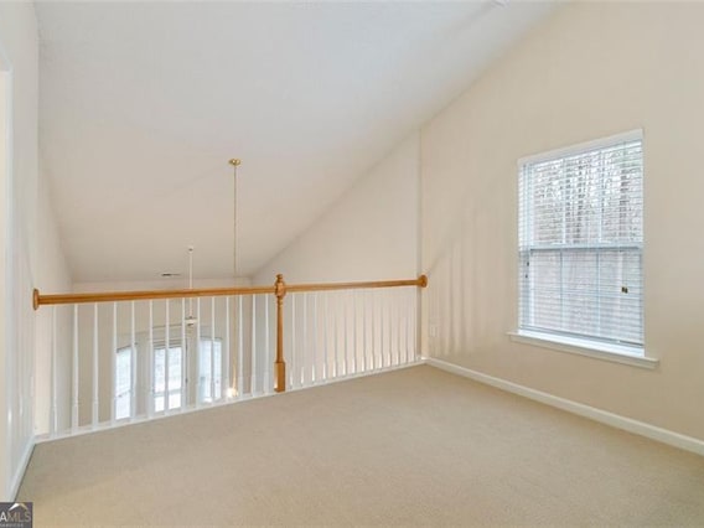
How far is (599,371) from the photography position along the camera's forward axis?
280 centimetres

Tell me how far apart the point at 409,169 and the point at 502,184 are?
1223mm

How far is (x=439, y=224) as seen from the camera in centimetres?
405

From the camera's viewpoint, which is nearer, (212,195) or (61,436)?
(61,436)

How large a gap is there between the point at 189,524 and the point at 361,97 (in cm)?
326

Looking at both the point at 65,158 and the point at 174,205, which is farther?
the point at 174,205

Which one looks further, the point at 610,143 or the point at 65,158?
the point at 65,158

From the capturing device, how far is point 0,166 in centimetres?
171

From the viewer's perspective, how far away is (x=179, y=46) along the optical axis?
2.72m

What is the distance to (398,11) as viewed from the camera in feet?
9.17

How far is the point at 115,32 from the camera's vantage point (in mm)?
2547

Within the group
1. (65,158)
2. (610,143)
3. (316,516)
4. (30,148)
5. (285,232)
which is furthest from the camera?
(285,232)

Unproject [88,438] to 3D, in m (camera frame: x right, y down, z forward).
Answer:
(-1.63, 1.08, 2.52)

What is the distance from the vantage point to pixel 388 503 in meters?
1.86

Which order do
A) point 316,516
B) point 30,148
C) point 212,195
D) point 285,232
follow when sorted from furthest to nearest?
point 285,232, point 212,195, point 30,148, point 316,516

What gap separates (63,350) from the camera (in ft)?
16.6

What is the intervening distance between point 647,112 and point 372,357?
3.12 m

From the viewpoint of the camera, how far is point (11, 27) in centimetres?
184

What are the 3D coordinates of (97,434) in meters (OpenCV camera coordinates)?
(-1.62, 1.08, 2.58)

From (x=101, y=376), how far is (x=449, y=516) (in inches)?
267

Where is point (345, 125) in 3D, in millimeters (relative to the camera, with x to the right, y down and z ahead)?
(-66, -1337, 3927)

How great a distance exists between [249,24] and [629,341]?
10.8 ft

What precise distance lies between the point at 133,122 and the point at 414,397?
10.5 ft
